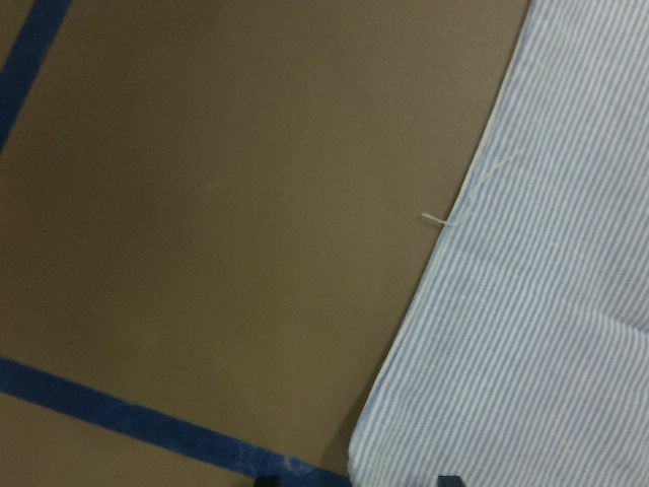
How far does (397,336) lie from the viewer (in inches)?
6.46

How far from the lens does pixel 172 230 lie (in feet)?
0.513

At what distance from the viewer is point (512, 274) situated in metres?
0.168

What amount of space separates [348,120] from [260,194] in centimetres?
4.0

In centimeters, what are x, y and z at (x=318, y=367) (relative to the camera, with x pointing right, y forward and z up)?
(-0.2, 16.0, -4.1)

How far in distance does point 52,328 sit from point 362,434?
0.107 meters

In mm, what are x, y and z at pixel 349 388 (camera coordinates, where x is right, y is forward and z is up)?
(8, 161, -49)

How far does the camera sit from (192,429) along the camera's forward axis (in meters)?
0.154

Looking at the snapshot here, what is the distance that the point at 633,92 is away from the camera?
17.4 cm

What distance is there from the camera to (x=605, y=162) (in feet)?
0.566

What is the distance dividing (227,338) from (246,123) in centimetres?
7.3

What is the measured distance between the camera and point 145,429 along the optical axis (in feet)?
0.501

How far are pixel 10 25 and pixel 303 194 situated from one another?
0.359ft

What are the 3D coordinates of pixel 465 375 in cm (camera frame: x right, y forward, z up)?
(4.9, 16.4, -4.5)

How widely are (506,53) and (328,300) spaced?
11.1cm

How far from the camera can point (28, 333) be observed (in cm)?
14.9

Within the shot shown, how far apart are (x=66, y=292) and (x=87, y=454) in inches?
2.05

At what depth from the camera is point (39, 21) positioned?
15.3 cm
